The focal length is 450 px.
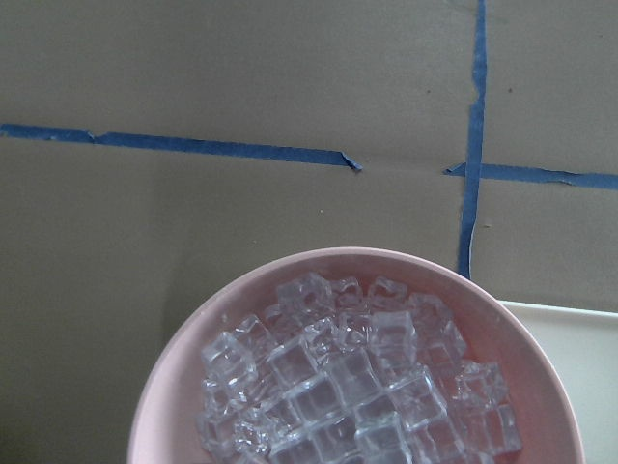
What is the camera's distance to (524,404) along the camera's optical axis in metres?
0.221

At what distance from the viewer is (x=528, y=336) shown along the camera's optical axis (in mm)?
197

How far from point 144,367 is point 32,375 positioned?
0.081m

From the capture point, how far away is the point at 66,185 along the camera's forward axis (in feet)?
1.057

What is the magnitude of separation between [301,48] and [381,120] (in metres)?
0.078

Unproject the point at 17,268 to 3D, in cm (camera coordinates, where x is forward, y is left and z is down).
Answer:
(32.0, 21.0, 2.7)

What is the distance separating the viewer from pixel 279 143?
0.317m

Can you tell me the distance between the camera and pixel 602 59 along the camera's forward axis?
309 mm

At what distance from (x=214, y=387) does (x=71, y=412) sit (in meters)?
0.136

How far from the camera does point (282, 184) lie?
314mm

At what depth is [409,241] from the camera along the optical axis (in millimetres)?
307

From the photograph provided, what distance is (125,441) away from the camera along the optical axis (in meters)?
0.307

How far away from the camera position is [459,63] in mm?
314

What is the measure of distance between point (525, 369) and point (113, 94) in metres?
0.317

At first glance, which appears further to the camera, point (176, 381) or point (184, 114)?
point (184, 114)

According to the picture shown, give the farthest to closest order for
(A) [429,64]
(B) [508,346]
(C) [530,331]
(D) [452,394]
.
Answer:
(A) [429,64] → (C) [530,331] → (D) [452,394] → (B) [508,346]

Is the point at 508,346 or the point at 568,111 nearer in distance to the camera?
the point at 508,346

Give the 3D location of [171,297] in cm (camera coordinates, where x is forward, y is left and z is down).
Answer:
(31.3, 9.7, 4.7)

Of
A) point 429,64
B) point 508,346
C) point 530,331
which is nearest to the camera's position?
point 508,346

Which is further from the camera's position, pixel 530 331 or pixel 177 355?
pixel 530 331

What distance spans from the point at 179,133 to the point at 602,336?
0.319 metres

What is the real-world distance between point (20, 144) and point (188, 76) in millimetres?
133

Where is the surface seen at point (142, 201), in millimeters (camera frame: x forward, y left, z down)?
(319, 120, -21)
